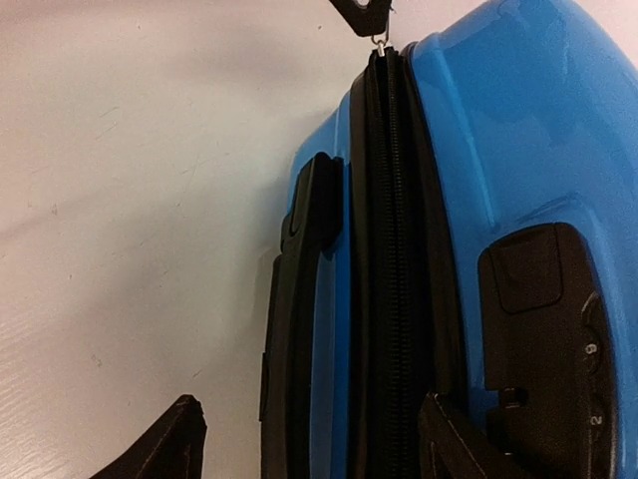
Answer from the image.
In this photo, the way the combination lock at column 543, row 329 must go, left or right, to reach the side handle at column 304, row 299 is left.
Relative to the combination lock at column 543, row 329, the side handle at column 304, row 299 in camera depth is farther.
